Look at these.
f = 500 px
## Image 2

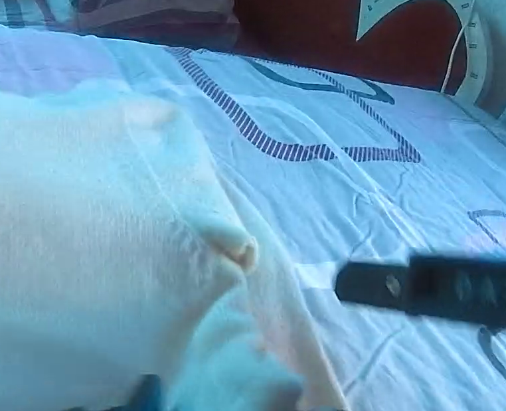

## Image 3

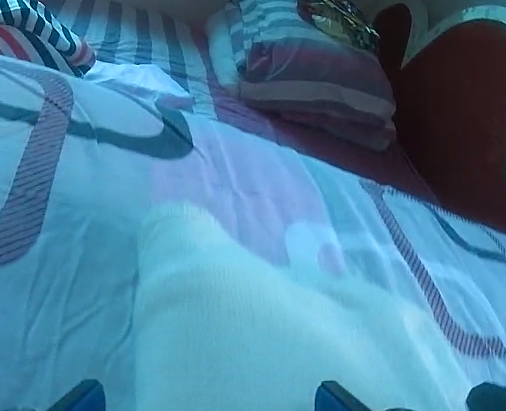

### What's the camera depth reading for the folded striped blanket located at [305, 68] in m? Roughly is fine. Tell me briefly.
About 1.3 m from the camera.

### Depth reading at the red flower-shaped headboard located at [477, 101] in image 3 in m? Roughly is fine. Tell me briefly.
About 1.4 m.

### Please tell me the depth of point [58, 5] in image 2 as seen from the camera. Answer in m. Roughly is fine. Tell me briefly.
About 1.3 m.

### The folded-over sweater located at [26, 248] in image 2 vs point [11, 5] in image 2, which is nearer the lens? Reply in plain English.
The folded-over sweater located at [26, 248] in image 2, by the look of it.

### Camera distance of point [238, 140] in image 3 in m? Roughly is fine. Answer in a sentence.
Point [238, 140] in image 3 sits about 0.5 m away.

